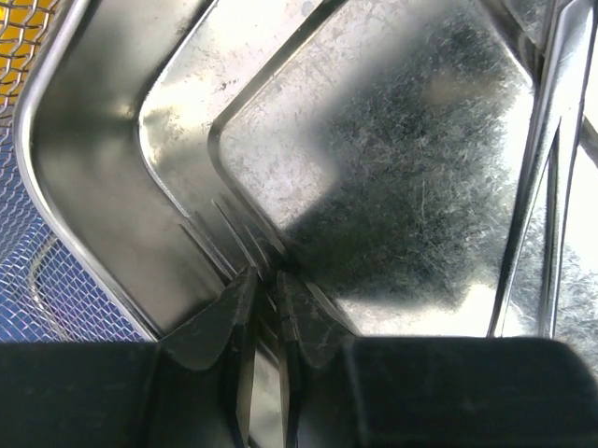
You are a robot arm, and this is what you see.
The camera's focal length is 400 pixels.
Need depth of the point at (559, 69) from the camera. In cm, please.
10.0 cm
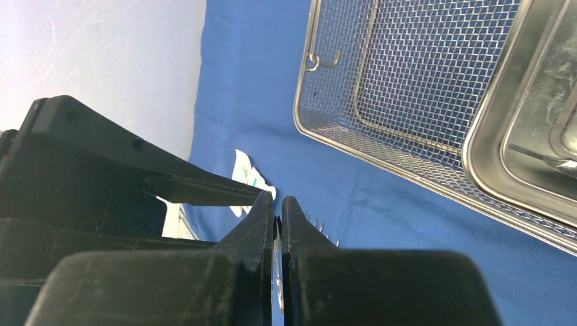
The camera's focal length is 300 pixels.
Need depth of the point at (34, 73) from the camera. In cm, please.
62.5 cm
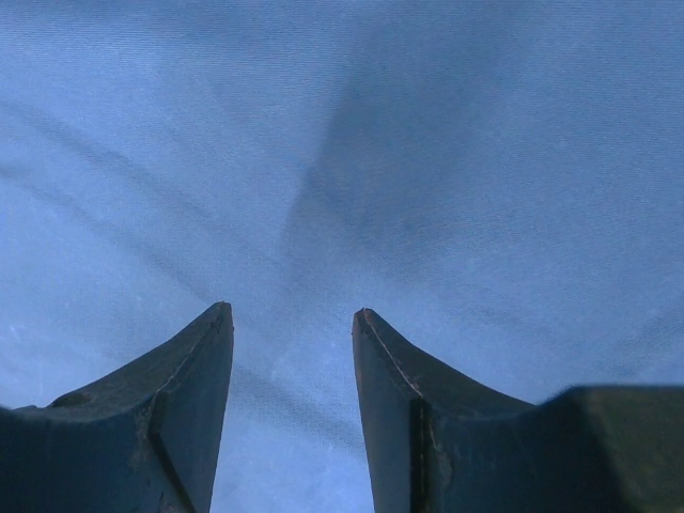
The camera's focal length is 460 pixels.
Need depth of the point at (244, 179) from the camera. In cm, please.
18.1 cm
